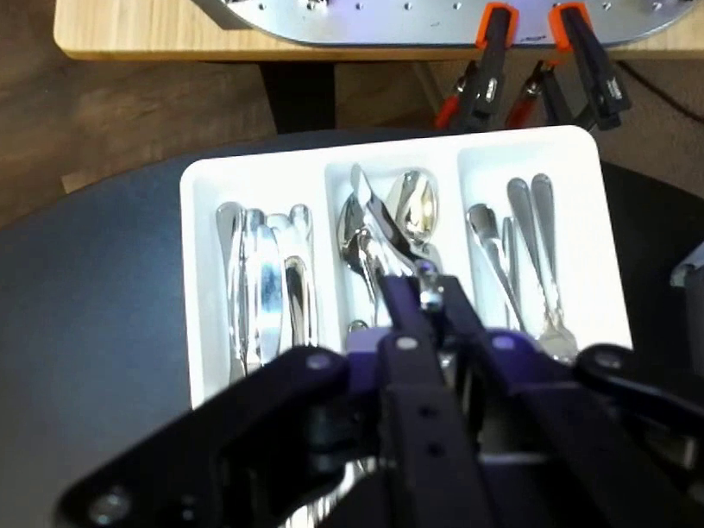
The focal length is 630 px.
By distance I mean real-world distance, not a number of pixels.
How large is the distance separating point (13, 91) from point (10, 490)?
108.0cm

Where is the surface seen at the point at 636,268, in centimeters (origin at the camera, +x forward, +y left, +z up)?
(47.6, -20.6, -0.4)

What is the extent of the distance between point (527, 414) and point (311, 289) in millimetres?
354

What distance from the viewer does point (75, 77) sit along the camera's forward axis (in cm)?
127.7

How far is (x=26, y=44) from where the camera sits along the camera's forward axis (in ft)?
4.214

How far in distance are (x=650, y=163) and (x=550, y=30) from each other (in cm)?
85.8

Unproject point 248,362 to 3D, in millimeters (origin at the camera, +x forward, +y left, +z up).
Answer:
(442, 74, -70)

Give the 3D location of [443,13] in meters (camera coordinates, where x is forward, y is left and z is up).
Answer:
(0.520, -0.073, 0.204)

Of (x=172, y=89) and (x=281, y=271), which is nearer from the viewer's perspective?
(x=281, y=271)

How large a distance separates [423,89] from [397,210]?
898 mm

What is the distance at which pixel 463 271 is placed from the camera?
0.448 m

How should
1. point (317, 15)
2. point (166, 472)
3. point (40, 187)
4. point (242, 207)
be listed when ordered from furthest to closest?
point (40, 187) → point (317, 15) → point (242, 207) → point (166, 472)

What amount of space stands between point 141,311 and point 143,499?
401 millimetres

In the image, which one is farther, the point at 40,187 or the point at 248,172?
the point at 40,187

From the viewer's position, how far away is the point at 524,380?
0.387ft

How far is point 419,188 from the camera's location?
45.7cm

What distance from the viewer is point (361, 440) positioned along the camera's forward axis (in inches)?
4.91

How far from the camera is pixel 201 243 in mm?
438

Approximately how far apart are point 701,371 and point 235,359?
0.320 m

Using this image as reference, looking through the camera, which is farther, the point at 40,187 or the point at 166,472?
the point at 40,187

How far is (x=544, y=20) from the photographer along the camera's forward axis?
0.522 meters

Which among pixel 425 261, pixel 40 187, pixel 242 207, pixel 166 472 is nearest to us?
pixel 166 472

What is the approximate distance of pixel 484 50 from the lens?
1.631ft
